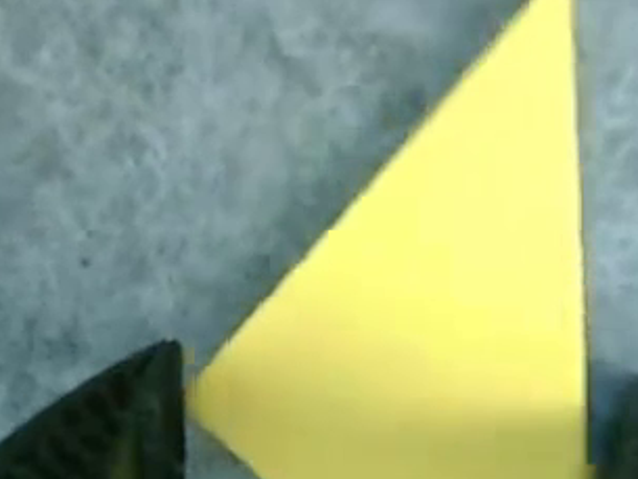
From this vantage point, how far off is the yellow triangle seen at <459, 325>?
0.115 m

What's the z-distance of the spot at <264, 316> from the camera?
0.119 m

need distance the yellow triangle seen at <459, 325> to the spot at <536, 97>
0.028 m

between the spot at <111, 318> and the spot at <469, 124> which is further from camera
the spot at <111, 318>

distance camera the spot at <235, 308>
0.128 m

